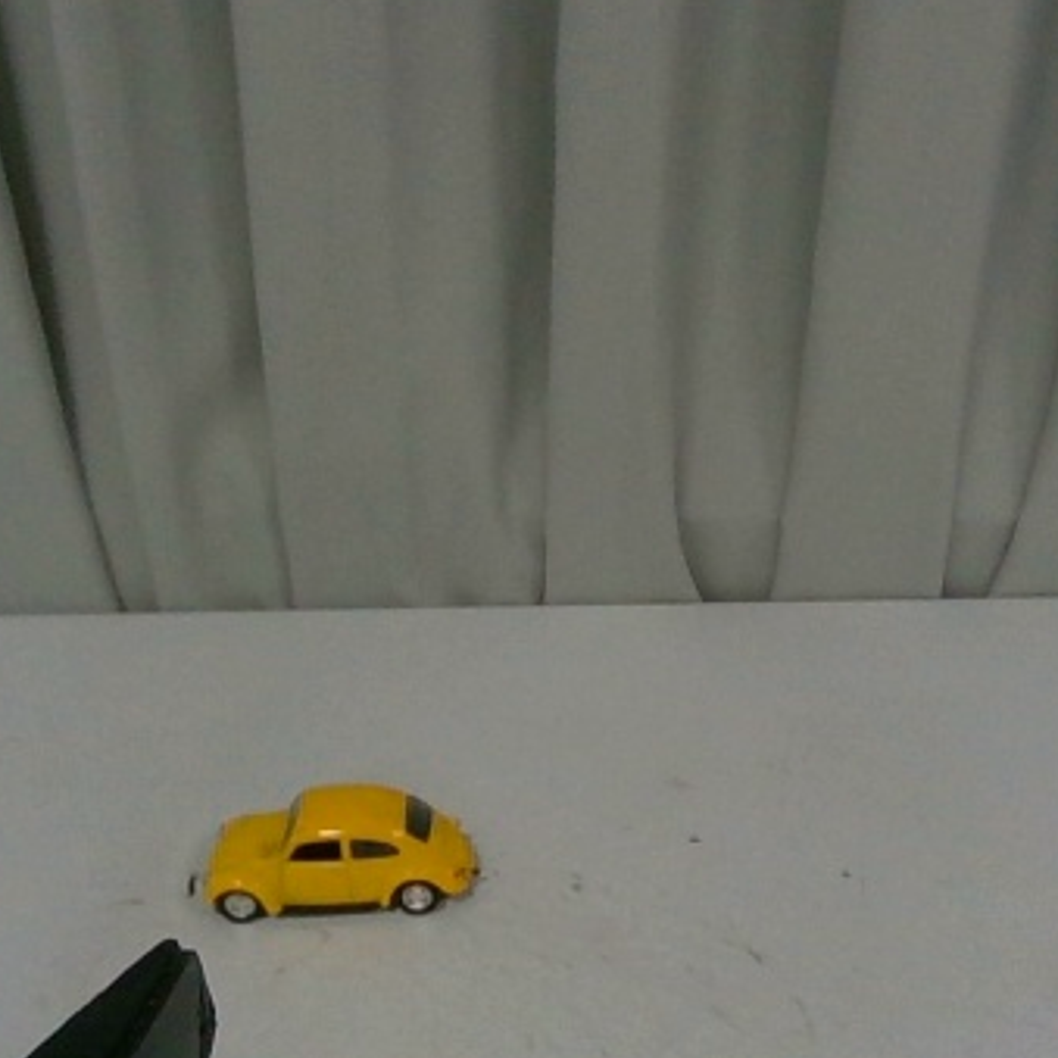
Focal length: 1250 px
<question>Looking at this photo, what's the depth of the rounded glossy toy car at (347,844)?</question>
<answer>approximately 17.3 inches</answer>
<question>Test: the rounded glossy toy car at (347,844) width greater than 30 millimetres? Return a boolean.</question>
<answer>true</answer>
